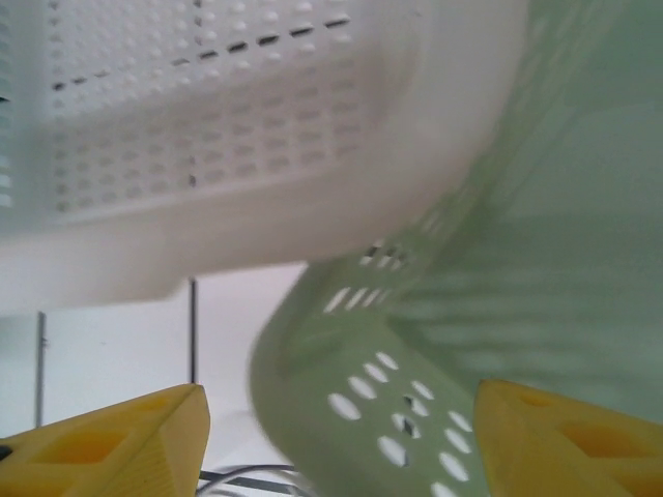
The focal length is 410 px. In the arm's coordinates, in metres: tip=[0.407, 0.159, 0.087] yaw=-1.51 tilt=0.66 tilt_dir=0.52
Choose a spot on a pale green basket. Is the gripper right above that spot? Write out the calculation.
Pale green basket: pixel (497, 259)
Going straight down, the gripper lands at: (396, 361)
Offset right in the picture: about 0.038 m
Offset up in the picture: about 0.038 m
Picture right, in the arm's axes = (cos(yaw), sin(yaw)) = (cos(-1.51), sin(-1.51)) = (0.061, -0.998)
Picture up, in the arm's axes = (-sin(yaw), cos(yaw)) = (0.998, 0.061)
Move = offset right * picture right + offset up * picture up = 0.038 * (0.061, -0.998) + 0.038 * (0.998, 0.061) = (0.040, -0.036) m
Goal = tip + move = (0.407, 0.159) + (0.040, -0.036) = (0.447, 0.123) m
Distance to move = sqrt(0.040^2 + (-0.036)^2) = 0.054 m
Lined up (within 0.02 m)? 0.054 >= 0.02, so no
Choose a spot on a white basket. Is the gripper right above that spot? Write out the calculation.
White basket: pixel (207, 155)
Going straight down, the gripper lands at: (396, 361)
Offset right in the picture: about -0.084 m
Offset up in the picture: about 0.091 m
Picture right, in the arm's axes = (cos(yaw), sin(yaw)) = (cos(-1.51), sin(-1.51)) = (0.061, -0.998)
Picture up, in the arm's axes = (-sin(yaw), cos(yaw)) = (0.998, 0.061)
Move = offset right * picture right + offset up * picture up = -0.084 * (0.061, -0.998) + 0.091 * (0.998, 0.061) = (0.086, 0.089) m
Goal = tip + move = (0.407, 0.159) + (0.086, 0.089) = (0.493, 0.248) m
Distance to move = sqrt(0.086^2 + 0.089^2) = 0.124 m
Lined up (within 0.02 m)? 0.124 >= 0.02, so no
